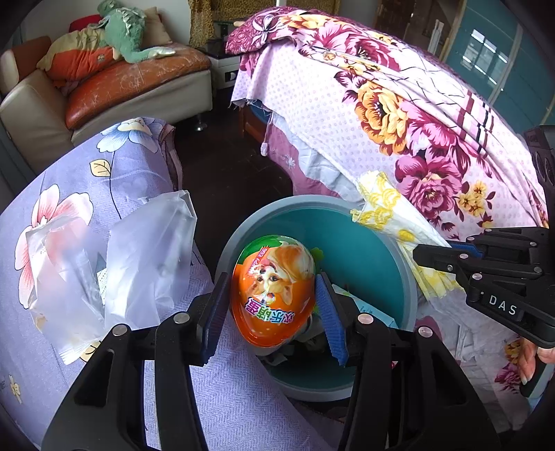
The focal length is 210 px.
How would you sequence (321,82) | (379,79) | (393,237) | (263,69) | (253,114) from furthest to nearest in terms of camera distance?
(253,114) > (263,69) > (321,82) > (379,79) > (393,237)

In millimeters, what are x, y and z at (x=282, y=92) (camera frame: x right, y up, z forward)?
(22, 281, 388)

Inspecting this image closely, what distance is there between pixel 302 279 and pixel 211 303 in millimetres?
48

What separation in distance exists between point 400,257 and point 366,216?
0.136 m

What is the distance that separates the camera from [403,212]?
0.136 metres

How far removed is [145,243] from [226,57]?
1.212 metres

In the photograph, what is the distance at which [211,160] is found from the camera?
0.891 metres

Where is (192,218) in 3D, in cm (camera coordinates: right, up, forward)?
(-5.7, 0.5, 14.7)

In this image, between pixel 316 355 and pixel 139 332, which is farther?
pixel 316 355

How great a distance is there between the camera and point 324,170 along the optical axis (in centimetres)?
43.6

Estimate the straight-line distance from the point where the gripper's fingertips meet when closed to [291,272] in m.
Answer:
0.028

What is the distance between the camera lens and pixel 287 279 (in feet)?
0.343

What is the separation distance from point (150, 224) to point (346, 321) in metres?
0.126

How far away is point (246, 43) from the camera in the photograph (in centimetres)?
38.3

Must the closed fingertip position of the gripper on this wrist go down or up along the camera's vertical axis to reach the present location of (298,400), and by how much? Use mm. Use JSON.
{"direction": "down", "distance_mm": 127}

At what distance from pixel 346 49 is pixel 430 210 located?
294 mm

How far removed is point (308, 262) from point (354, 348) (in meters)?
0.059

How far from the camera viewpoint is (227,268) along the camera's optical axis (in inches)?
8.12

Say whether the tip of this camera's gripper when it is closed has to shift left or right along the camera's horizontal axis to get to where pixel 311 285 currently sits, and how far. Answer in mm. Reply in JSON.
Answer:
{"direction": "right", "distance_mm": 22}

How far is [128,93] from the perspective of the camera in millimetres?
535

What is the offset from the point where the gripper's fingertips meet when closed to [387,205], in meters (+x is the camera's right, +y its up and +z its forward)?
(0.086, 0.050, 0.010)

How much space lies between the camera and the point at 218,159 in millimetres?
895

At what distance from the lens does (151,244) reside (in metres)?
0.120

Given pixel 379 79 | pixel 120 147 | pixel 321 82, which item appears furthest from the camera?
pixel 321 82

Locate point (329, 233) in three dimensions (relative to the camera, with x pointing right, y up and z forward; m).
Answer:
(0.086, -0.012, 0.308)

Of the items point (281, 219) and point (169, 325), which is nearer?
point (169, 325)

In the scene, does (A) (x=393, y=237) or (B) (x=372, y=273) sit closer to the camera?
(A) (x=393, y=237)
